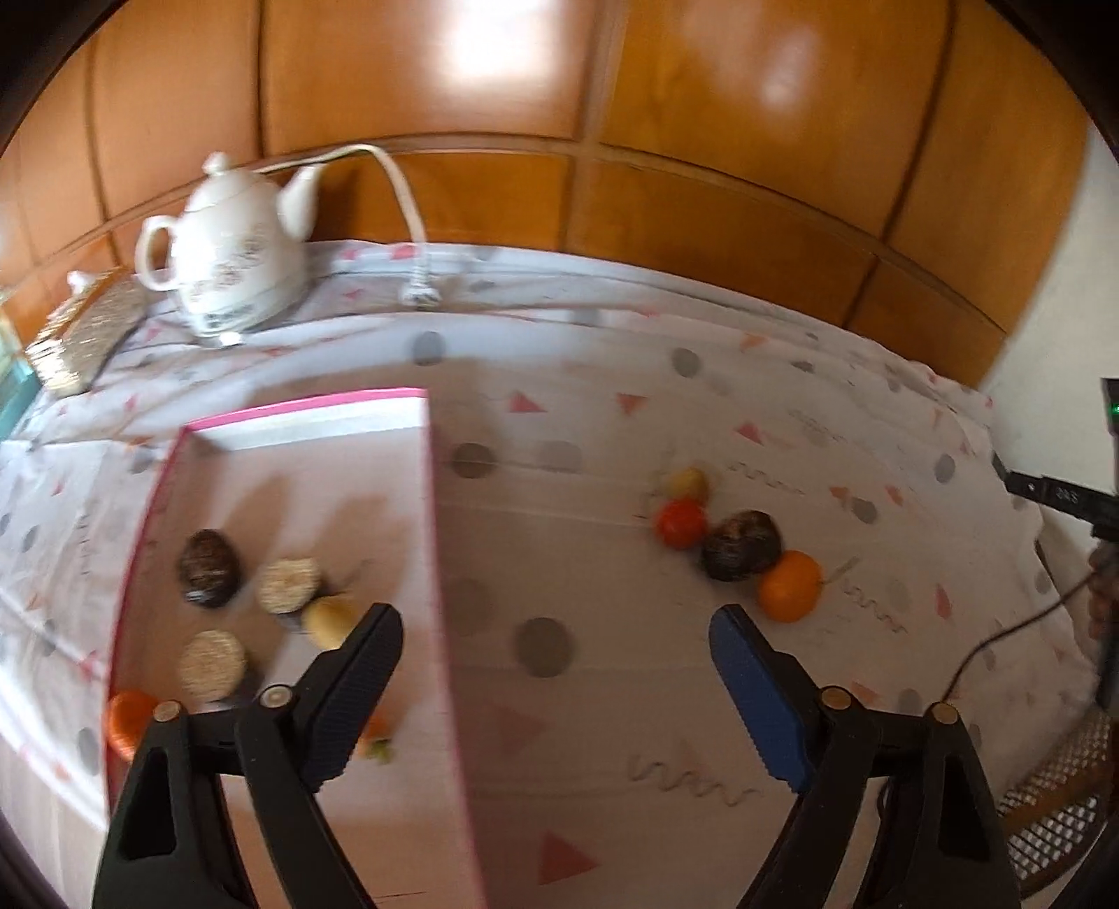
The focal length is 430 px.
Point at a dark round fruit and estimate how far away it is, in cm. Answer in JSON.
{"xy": [743, 547], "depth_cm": 20.9}
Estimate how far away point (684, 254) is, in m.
0.416
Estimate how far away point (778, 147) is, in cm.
29.7
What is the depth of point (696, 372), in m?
0.352
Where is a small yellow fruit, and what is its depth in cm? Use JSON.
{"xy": [685, 484], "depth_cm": 24.9}
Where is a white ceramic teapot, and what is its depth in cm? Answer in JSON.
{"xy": [238, 256], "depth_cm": 26.6}
